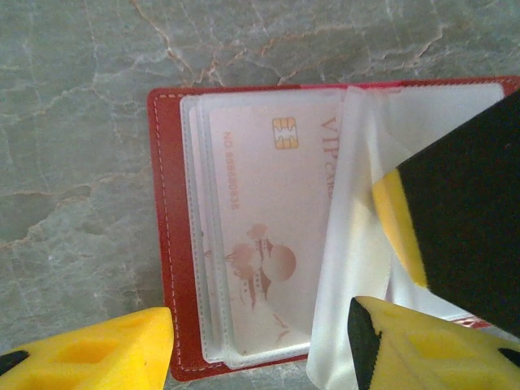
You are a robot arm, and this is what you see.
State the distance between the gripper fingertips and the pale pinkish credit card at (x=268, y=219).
The pale pinkish credit card at (x=268, y=219) is located 33 mm from the end effector's fingertips.
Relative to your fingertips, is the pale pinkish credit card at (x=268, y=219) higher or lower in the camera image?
The pale pinkish credit card at (x=268, y=219) is higher in the camera image.
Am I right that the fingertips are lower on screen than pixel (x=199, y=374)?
No.
